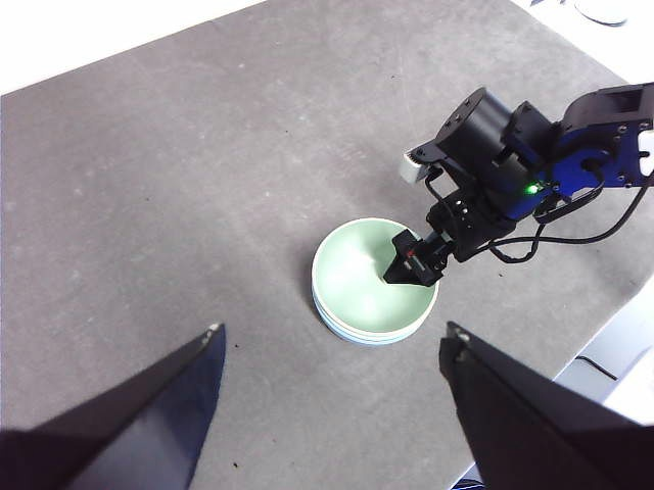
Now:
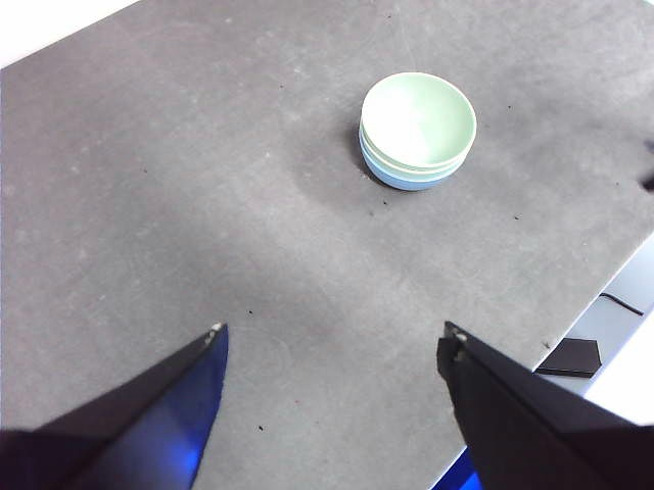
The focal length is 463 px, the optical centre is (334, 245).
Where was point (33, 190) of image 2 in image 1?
[34, 208]
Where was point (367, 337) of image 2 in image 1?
[349, 380]
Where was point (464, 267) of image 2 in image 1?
[448, 319]
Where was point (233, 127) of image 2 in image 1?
[237, 164]
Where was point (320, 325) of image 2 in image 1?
[304, 364]
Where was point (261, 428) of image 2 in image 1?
[235, 465]
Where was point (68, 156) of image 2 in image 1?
[73, 178]
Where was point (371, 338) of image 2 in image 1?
[353, 381]
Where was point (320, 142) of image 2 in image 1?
[318, 186]
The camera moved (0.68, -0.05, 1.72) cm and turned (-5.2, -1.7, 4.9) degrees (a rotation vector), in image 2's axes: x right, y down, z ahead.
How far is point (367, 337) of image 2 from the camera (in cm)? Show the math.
Match in image 1: (349, 380)
Lens distortion: small
With the camera's turn undone = (349, 380) rotated by (5.2, 1.7, -4.9) degrees = (372, 333)
Shift in x = 372 − 367 = 5 px, too small to triangulate
Depth ≈ 52.0 cm
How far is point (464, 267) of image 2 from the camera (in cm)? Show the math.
Match in image 1: (448, 319)
Lens distortion: small
With the camera's turn undone = (448, 319) rotated by (5.2, 1.7, -4.9) degrees = (466, 266)
Shift in x = 466 − 464 = 2 px, too small to triangulate
Depth ≈ 56.5 cm
